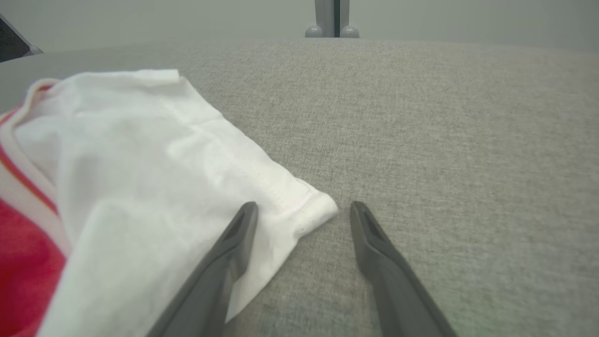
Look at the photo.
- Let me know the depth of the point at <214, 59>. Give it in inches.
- Approximately 7.9 in.
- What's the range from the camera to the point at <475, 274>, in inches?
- Approximately 3.1 in.
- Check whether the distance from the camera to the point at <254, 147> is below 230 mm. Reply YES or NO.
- YES.
